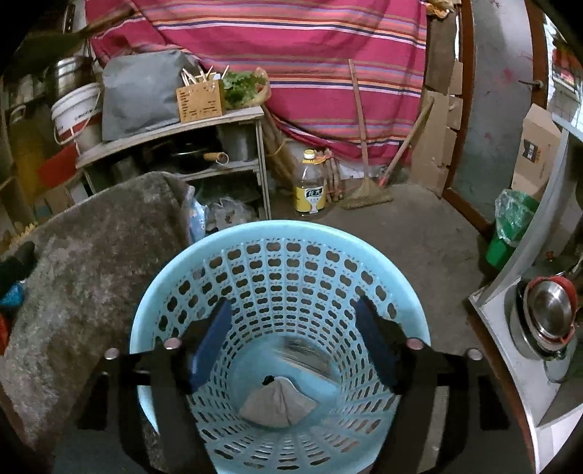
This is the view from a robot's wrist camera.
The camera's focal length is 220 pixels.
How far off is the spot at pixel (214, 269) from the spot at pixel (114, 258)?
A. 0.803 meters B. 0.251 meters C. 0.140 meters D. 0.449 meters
C. 0.140 meters
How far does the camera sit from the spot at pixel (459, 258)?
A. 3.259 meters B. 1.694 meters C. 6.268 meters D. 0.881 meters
D. 0.881 meters
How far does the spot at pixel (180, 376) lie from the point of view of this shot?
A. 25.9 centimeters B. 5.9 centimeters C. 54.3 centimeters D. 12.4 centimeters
B. 5.9 centimeters
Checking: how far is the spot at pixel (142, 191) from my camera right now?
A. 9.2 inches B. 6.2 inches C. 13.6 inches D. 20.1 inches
C. 13.6 inches
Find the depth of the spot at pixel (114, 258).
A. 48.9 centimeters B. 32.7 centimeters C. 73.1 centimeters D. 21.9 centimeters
D. 21.9 centimeters
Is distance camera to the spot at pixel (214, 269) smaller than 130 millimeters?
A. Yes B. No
B. No
